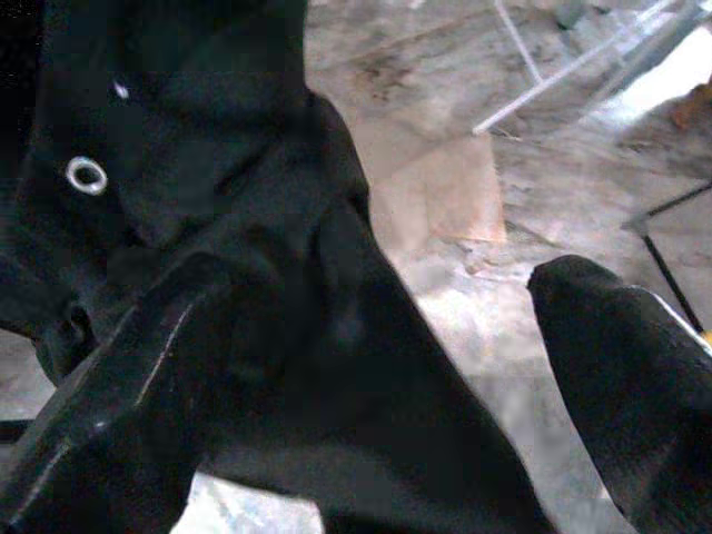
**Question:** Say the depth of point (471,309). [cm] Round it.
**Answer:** Approximately 96 centimeters

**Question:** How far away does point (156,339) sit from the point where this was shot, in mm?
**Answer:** Approximately 65 millimeters

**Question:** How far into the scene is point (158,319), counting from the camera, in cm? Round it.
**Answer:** Approximately 7 centimeters

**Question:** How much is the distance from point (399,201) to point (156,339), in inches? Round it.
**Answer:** Approximately 37 inches

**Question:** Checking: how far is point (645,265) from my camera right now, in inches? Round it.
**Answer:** Approximately 45 inches

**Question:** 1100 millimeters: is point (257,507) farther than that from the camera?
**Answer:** Nope

